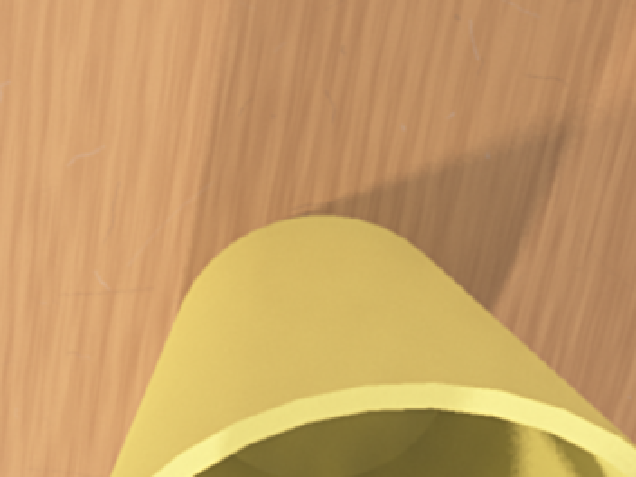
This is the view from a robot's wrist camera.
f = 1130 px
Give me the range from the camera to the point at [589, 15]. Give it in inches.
About 8.5 inches.
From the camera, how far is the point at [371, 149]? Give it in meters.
About 0.221 meters.
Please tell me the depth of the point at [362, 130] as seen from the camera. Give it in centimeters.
About 21.9 centimeters.
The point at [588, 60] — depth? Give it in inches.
About 8.6 inches.
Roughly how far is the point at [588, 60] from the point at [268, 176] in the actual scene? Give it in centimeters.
About 6.5 centimeters.
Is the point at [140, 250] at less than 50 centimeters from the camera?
Yes.
